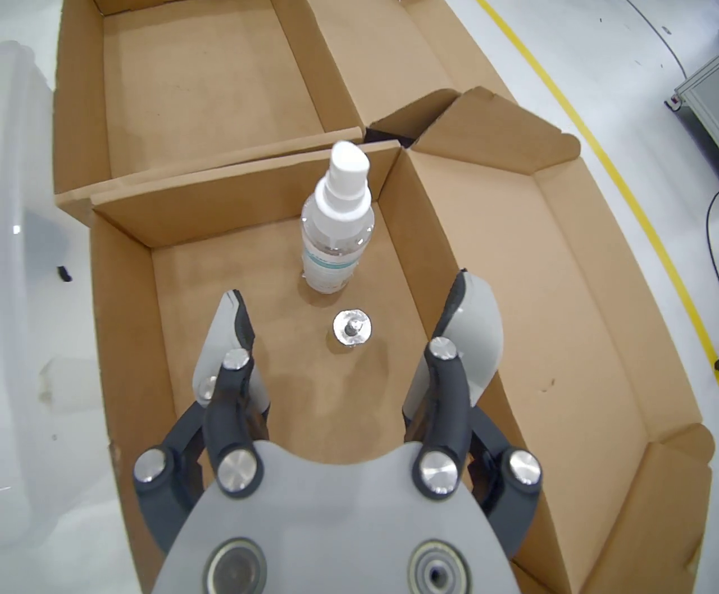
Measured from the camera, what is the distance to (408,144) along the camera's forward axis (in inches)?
7.86

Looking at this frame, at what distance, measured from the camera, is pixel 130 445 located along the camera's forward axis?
0.447 ft

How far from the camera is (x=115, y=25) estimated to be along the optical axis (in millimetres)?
273

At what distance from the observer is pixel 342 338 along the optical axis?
0.678 feet

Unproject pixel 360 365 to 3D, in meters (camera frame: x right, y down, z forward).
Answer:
(0.008, 0.063, 0.215)

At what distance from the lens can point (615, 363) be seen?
0.807 ft

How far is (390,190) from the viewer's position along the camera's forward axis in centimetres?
22.7

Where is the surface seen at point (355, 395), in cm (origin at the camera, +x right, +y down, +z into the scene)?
(0.4, 8.4, 20.9)

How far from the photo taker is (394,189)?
22.0 centimetres

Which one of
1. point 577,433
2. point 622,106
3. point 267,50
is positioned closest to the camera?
point 577,433

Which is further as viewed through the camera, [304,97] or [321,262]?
[304,97]

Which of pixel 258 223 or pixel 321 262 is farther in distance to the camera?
pixel 258 223

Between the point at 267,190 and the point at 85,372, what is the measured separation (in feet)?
0.635

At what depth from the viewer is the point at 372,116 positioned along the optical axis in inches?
7.99

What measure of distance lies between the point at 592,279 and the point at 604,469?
184 millimetres

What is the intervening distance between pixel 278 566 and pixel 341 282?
0.161 m

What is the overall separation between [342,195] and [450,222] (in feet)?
0.341

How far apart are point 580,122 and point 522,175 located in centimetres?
161.9

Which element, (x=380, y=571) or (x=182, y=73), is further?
(x=182, y=73)

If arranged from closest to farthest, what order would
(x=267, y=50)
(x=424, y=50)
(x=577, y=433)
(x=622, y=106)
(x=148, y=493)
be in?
1. (x=148, y=493)
2. (x=577, y=433)
3. (x=267, y=50)
4. (x=424, y=50)
5. (x=622, y=106)

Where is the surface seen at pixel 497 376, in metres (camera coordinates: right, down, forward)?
(0.091, 0.054, 0.162)

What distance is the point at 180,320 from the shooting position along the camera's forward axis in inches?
8.08

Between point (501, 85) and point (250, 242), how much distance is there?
374 mm
